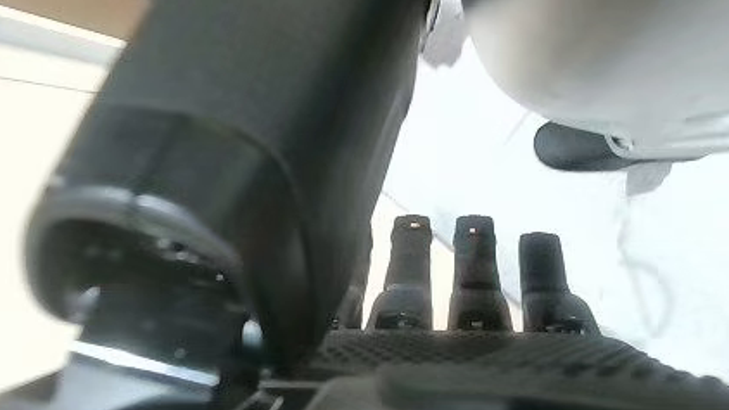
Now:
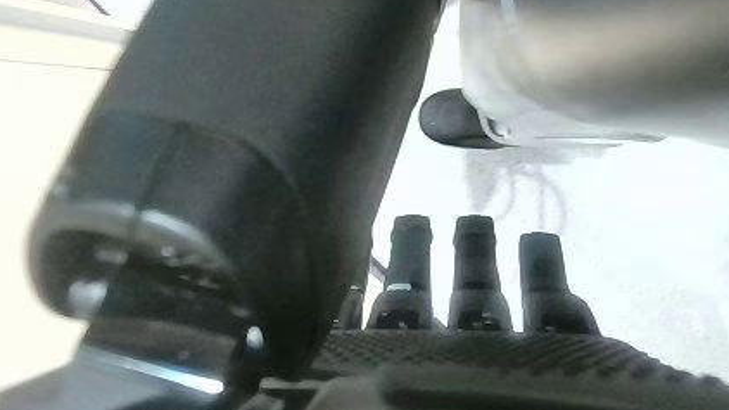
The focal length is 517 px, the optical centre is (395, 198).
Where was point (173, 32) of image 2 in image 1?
on the gripper
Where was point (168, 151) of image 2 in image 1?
on the gripper
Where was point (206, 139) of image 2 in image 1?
on the gripper
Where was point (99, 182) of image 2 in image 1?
on the gripper
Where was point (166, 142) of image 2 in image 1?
on the gripper
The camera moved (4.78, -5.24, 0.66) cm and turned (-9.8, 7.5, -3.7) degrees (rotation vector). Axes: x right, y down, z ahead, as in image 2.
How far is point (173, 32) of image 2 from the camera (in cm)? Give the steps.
In image 1: it moves with the camera, so can't triangulate
Depth ≈ 5.0 cm
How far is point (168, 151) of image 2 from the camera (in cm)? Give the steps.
In image 1: it moves with the camera, so can't triangulate
Depth ≈ 4.4 cm
